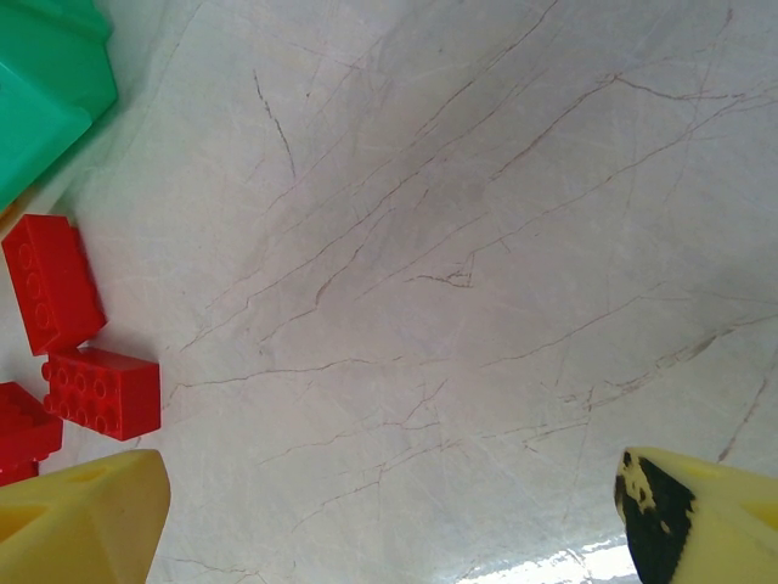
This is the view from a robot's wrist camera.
Looking at the image, how far left or right of the fingertips is the long red plastic brick near (55, 288)?
(A) left: 15.9cm (B) right: 15.9cm

A

If I want the fingers aimed exactly at the green plastic bin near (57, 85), how do I shift them without going forward?
(A) left: 13.4cm and up: 6.3cm (B) right: 13.4cm and down: 6.3cm (C) left: 13.4cm and down: 6.3cm (D) right: 13.4cm and up: 6.3cm

A

Is the long red plastic brick near (55, 288) beyond where the jaws end up after a 6.4cm advance along their pointing direction?
(A) Yes (B) No

A

At what distance from the camera does the green plastic bin appear?
(A) 19.1cm (B) 12.7cm (C) 43.0cm (D) 28.7cm

A

